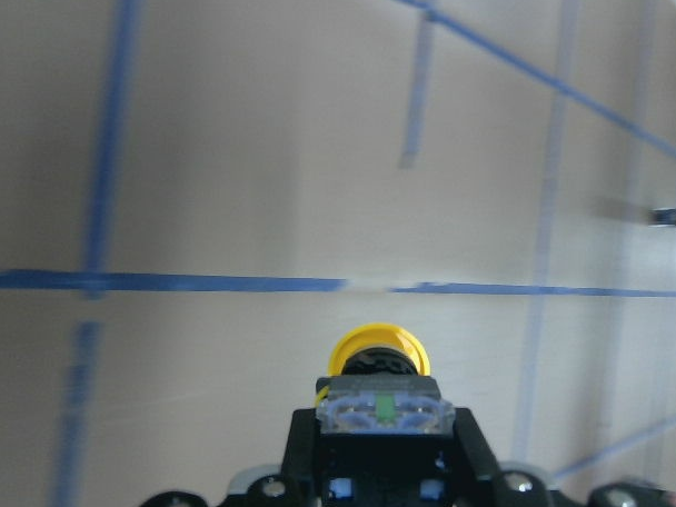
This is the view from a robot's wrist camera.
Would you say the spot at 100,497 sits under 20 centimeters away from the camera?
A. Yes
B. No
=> B.
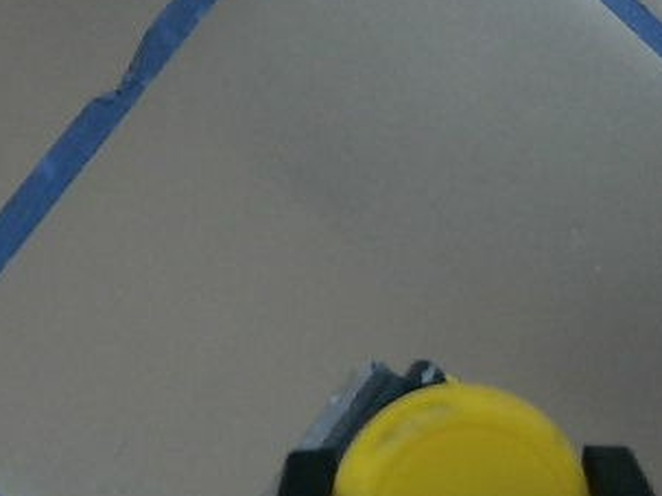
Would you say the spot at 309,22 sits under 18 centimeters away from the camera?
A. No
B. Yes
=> A.
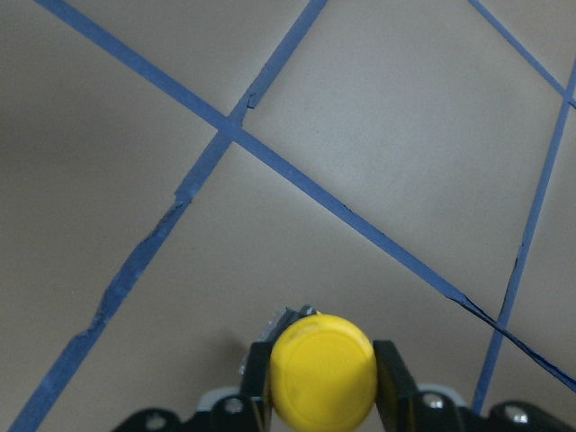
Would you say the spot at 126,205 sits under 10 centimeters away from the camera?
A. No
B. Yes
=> A.
